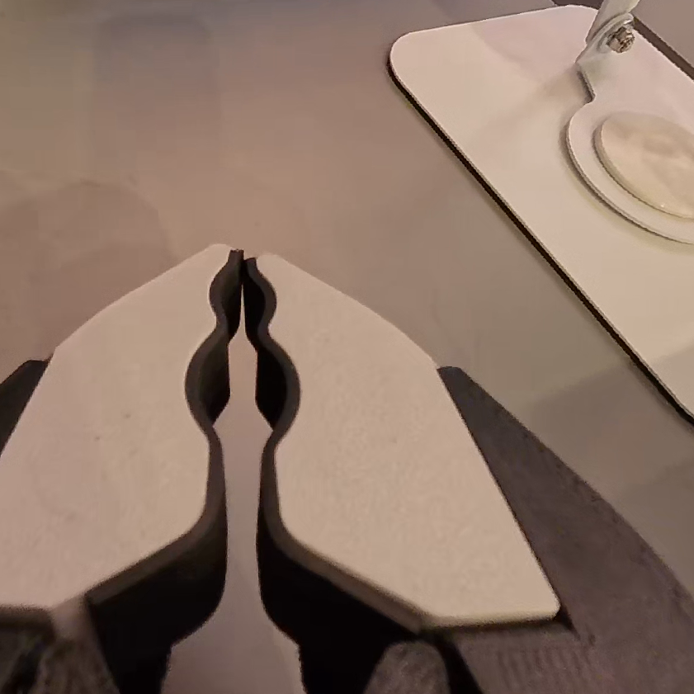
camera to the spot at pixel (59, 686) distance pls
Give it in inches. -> 2.2 in.
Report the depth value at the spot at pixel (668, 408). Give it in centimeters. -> 25.4 cm.
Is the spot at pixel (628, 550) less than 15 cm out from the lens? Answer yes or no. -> Yes.
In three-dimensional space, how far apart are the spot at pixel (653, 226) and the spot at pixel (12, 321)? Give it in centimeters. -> 24.8 cm.
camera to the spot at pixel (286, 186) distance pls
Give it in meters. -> 0.248 m.
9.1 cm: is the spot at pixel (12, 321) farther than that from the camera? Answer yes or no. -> Yes.
